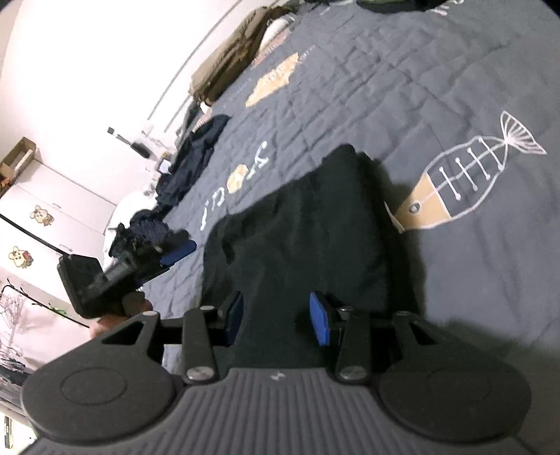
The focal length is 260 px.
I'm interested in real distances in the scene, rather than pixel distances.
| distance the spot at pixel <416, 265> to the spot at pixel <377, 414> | 14 cm. |
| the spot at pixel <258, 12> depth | 101 cm. |
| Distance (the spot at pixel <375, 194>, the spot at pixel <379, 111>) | 14 cm. |
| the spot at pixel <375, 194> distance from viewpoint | 17 cm. |
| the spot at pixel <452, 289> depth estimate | 13 cm. |
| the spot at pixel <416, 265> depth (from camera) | 16 cm. |
